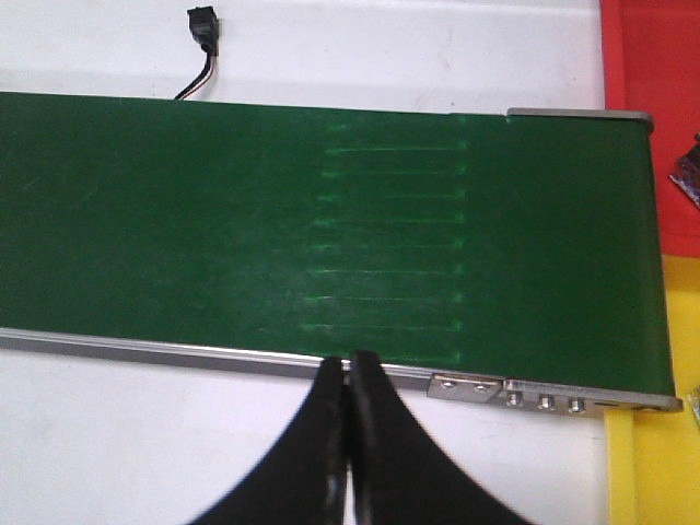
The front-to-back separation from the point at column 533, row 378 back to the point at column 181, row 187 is 5.5 cm.
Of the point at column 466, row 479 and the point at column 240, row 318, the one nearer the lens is the point at column 466, row 479.
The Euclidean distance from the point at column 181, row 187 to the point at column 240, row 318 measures 8.8 cm.
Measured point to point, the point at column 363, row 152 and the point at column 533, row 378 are 15.0 cm apart.
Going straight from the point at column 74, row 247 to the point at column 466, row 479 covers 28.5 cm.
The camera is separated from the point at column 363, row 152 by 30.8 cm.
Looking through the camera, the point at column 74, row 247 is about 30.1 cm away.
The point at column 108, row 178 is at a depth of 31.6 cm.
